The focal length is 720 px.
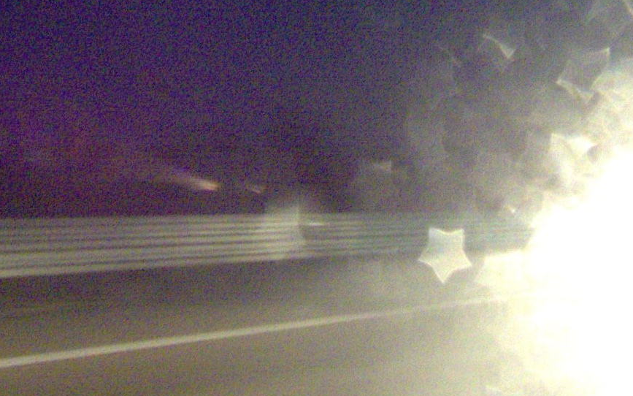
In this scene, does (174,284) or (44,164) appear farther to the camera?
(44,164)

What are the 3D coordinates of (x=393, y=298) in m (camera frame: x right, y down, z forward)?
(1.08, 1.34, 10.00)

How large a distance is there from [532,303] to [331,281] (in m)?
3.54

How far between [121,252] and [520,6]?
993 centimetres

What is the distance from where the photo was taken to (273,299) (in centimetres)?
990

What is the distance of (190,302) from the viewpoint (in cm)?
1000

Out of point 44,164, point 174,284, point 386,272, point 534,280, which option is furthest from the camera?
point 44,164

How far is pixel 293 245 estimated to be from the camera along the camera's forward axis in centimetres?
1218

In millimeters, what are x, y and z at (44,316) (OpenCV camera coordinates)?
(-3411, 1444, 9424)

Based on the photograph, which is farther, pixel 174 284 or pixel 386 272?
pixel 386 272

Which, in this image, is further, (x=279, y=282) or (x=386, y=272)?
(x=386, y=272)

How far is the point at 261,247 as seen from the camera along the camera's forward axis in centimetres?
1188

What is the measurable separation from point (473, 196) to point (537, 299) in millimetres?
58618

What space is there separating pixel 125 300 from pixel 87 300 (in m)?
0.49

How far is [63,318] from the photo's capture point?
9.56 m

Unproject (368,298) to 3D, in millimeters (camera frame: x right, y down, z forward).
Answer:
(748, 1354, 10116)

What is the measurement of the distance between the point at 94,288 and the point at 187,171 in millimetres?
47041

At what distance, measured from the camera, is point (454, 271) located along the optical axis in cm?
1354

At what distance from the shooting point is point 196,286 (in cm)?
1129

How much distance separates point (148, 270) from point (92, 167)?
185ft

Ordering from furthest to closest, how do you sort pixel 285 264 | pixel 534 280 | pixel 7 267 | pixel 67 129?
pixel 67 129
pixel 285 264
pixel 534 280
pixel 7 267

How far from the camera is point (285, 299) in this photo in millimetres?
9978

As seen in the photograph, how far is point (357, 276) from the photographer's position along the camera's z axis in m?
12.4
